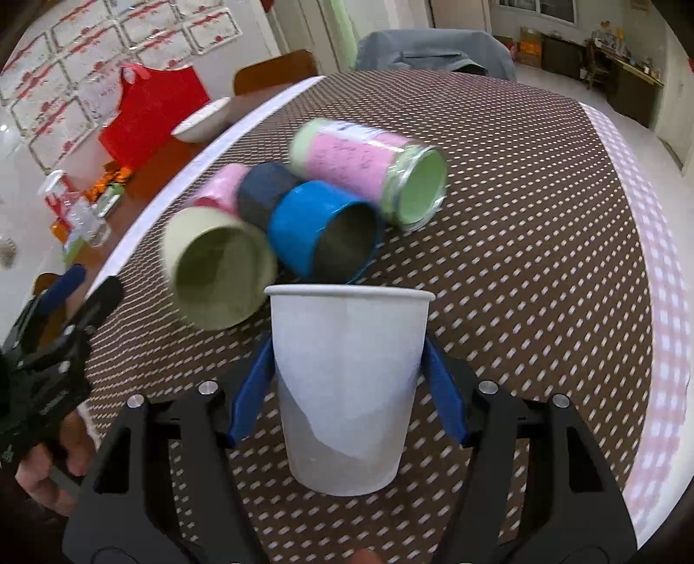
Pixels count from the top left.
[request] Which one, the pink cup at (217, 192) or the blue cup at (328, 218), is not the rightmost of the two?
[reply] The pink cup.
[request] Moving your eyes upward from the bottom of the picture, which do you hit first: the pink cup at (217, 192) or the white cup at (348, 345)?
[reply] The white cup.
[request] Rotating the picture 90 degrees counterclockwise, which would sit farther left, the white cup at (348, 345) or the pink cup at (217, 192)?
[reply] The pink cup.
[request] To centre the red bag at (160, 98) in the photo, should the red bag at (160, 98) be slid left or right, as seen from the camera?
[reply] Right.
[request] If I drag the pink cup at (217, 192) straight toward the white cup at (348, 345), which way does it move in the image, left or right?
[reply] Right.
